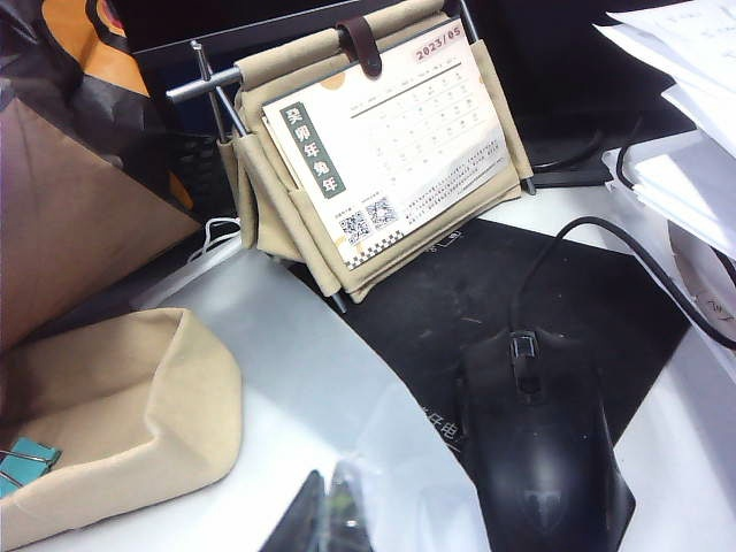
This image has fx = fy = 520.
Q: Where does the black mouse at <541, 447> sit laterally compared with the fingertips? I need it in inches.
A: Compared with the fingertips, the black mouse at <541, 447> sits off to the side by 2.8 in to the right.
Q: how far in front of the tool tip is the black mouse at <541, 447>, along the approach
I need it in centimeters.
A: Looking down the gripper's axis, the fingertips are behind the black mouse at <541, 447> by 7.4 cm.
